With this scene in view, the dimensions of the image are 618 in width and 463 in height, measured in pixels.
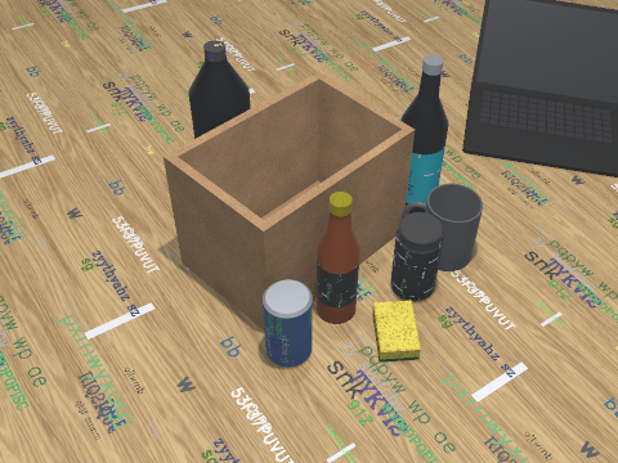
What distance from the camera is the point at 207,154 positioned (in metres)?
1.120

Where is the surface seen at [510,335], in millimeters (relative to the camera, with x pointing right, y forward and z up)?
(305, 1133, -158)

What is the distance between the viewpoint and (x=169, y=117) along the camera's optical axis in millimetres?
1491

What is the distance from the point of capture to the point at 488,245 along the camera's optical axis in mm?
1262

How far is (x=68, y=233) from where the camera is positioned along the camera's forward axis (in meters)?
1.282

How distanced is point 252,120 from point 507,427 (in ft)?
1.886

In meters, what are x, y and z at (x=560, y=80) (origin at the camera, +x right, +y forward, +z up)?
(0.518, 1.523, 0.313)

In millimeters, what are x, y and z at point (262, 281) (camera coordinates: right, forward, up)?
(-63, 1060, -68)

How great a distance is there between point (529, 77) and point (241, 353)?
84.8 cm

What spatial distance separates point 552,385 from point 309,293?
14.89 inches

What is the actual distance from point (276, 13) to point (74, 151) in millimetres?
596

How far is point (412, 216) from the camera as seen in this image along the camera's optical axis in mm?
1118

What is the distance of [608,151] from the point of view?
1417 millimetres

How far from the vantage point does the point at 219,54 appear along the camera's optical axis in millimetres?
1099

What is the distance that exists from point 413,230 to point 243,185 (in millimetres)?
289

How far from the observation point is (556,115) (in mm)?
1493

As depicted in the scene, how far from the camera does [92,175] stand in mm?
1377
